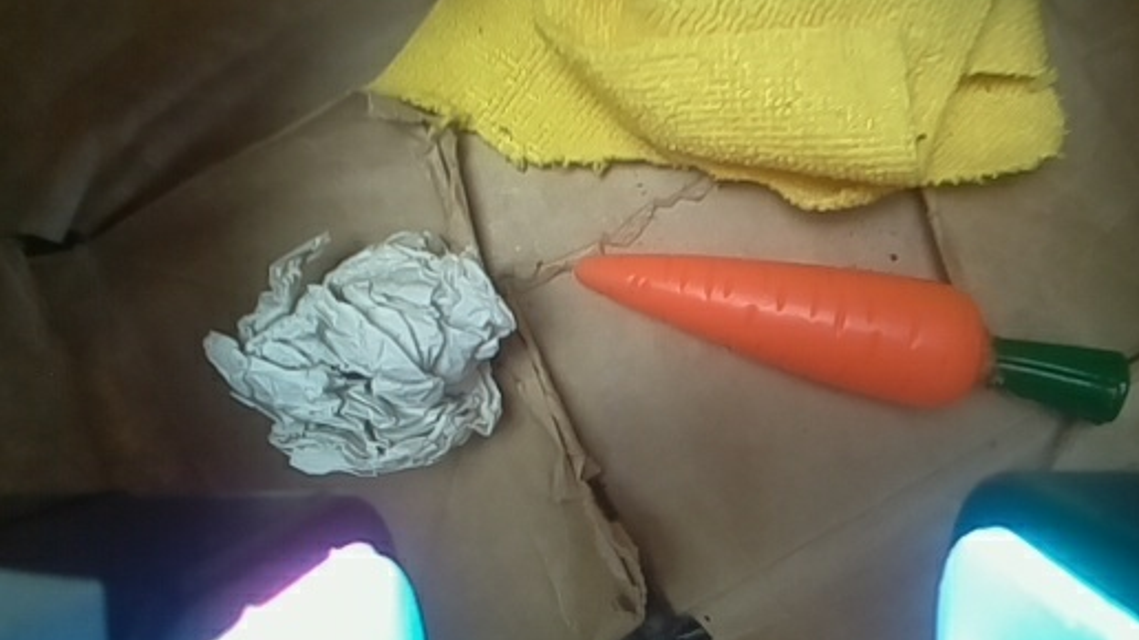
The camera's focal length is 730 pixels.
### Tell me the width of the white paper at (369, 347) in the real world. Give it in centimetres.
Roughly 5.7 centimetres.

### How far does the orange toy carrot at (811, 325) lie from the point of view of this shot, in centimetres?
Roughly 17.2 centimetres.

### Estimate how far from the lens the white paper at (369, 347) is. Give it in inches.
Roughly 5.8 inches.

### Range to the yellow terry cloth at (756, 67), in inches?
Roughly 6.0 inches.

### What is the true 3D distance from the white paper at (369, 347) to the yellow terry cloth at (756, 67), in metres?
Roughly 0.099 metres.

